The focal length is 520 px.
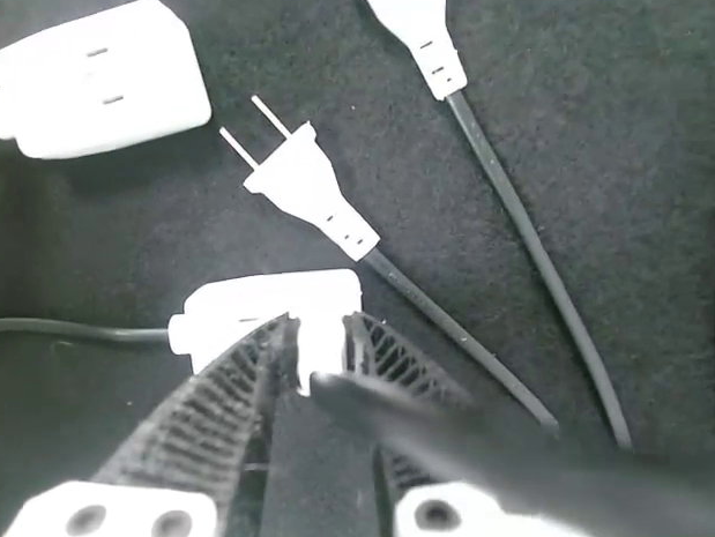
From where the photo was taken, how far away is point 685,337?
0.156 m

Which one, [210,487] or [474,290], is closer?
[210,487]

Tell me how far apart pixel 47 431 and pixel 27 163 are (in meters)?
0.085

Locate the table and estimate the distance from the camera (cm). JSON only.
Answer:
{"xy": [633, 131], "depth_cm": 14.6}

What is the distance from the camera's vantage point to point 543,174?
0.490 feet

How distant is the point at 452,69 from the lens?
0.469 ft

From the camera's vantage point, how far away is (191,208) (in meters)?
0.155

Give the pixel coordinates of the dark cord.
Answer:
(471, 435)

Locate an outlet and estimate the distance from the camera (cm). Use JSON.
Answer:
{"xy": [96, 79], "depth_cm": 13.2}

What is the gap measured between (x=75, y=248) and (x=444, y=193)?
0.112 meters

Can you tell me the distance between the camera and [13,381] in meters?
0.167

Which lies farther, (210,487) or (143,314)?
(143,314)

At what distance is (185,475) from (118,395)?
9.8 centimetres

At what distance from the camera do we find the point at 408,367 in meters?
0.111

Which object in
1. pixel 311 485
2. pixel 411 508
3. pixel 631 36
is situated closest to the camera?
pixel 411 508

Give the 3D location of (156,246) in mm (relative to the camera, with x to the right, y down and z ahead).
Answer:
(-61, -7, 157)

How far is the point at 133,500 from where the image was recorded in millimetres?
75

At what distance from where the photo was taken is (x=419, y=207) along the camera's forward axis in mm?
152

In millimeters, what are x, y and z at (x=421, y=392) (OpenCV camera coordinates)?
(12, 24, 103)

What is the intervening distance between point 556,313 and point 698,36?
0.084m

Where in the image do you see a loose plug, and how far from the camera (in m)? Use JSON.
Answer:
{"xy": [300, 183], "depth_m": 0.147}
